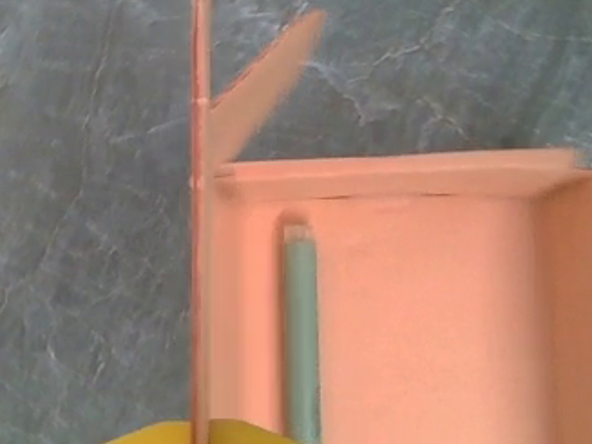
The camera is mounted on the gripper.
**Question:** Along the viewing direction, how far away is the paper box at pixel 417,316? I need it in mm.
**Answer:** 249

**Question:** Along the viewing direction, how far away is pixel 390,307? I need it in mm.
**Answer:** 249

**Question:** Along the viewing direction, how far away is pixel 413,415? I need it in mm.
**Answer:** 246

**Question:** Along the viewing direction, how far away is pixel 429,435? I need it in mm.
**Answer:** 245

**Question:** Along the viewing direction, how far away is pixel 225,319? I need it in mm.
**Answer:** 241

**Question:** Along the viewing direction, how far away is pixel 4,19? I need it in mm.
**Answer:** 267

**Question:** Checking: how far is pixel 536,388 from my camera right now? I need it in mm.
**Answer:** 246

